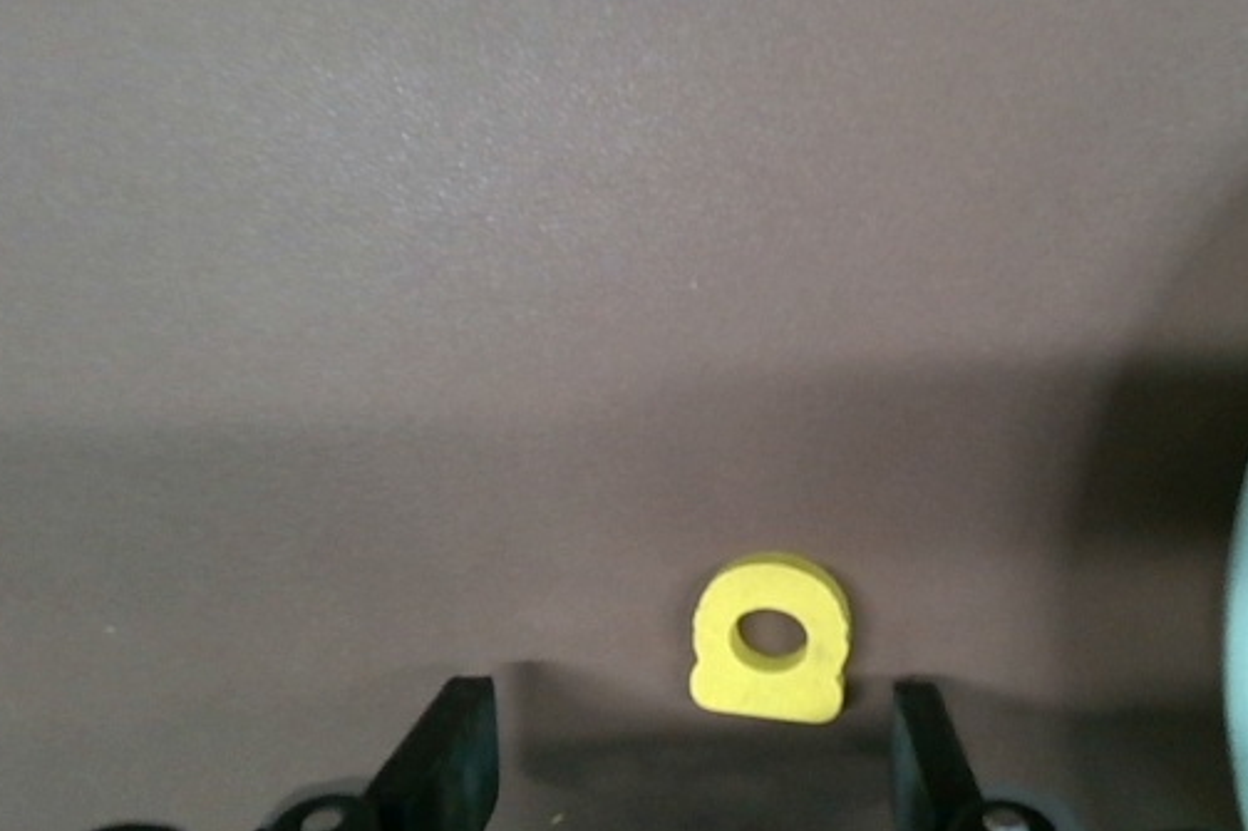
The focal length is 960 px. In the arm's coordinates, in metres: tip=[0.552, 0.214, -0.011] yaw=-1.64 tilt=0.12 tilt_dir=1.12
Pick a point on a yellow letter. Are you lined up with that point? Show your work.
Yellow letter: at (767, 646)
Going straight down, the gripper lands at: (699, 728)
Error right in the picture ≈ 0.013 m
Error up in the picture ≈ 0.017 m
Picture right, in the arm's axes = (cos(yaw), sin(yaw)) = (cos(-1.64), sin(-1.64)) = (-0.069, -0.998)
Picture up, in the arm's axes = (-sin(yaw), cos(yaw)) = (0.998, -0.069)
Move = error right * picture right + error up * picture up = 0.013 * (-0.069, -0.998) + 0.017 * (0.998, -0.069) = (0.016, -0.014) m
Goal = tip + move = (0.552, 0.214) + (0.016, -0.014) = (0.568, 0.200) m
Length of the move = sqrt(0.016^2 + (-0.014)^2) = 0.021 m
Lined up (within 0.02 m)? 0.021 >= 0.02, so no
